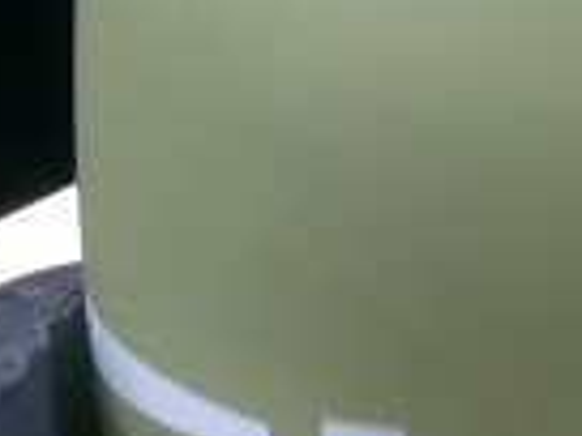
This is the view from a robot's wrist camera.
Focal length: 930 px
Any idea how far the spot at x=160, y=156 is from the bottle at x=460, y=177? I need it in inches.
Around 0.9 in
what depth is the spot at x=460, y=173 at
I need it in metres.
Around 0.062 m
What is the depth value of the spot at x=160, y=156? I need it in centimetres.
Around 7.2 cm
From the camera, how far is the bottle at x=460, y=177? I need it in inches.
Around 2.4 in
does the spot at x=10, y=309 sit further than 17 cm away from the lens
No
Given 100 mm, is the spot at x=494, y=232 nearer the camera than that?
Yes
